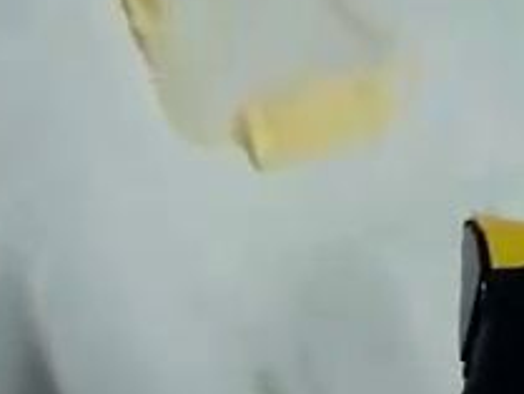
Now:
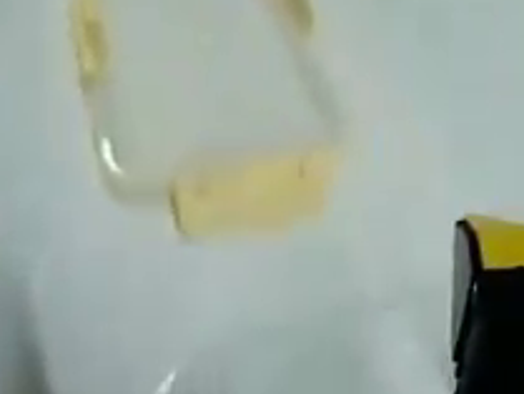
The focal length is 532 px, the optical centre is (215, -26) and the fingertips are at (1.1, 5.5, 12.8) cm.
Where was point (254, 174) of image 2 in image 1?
[317, 101]
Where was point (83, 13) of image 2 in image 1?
out of view
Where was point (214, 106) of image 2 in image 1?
[267, 46]
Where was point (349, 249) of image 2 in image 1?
[415, 166]
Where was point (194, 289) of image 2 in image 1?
[275, 213]
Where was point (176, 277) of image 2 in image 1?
[257, 203]
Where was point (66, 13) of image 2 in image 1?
out of view
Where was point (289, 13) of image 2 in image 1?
out of view
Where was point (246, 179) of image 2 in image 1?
[311, 106]
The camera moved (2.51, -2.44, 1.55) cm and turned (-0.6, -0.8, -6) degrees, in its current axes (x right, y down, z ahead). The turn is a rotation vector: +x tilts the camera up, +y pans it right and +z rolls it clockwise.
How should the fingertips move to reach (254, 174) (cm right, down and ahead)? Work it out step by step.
Same point in image 1: (317, 101)
Lens distortion: too large to triangulate
Depth by eye ≈ 20.1 cm
Right of the camera ≈ 1.5 cm
Down from the camera ≈ 8.0 cm
From the fingertips = (right, down, depth) − fingertips = (1.5, 8.0, 20.1) − (1.1, 5.5, 12.8) = (0.4, 2.5, 7.3) cm
Between the fingers? no
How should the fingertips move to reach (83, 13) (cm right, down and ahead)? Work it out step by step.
Same point in image 1: out of view, so can't triangulate
Depth by eye ≈ 24.1 cm
Right of the camera = (x − centre x) × depth ÷ focal length = (83 − 215) × 24.1 ÷ 532 = -6.0 cm
Down from the camera = (y − centre y) × depth ÷ focal length = (13 − (-26)) × 24.1 ÷ 532 = 1.8 cm
From the fingertips = (right, down, depth) − fingertips = (-6.0, 1.8, 24.1) − (1.1, 5.5, 12.8) = (-7.1, -3.7, 11.3) cm
Between the fingers? no
